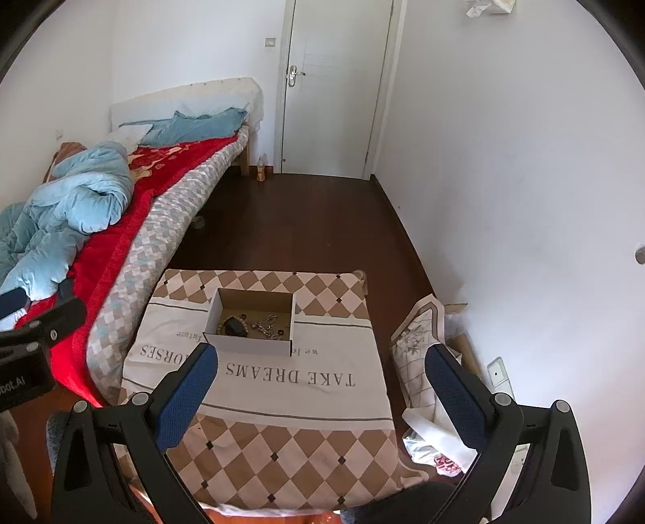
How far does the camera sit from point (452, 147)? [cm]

Its depth is about 102.4 cm.

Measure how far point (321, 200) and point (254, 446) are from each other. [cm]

About 181.5 cm.

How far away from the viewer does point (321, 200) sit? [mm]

I'd estimate 1961 mm.

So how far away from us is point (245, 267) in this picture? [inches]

Estimated at 52.1 in.

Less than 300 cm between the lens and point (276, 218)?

Yep

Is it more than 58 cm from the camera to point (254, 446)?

Nope

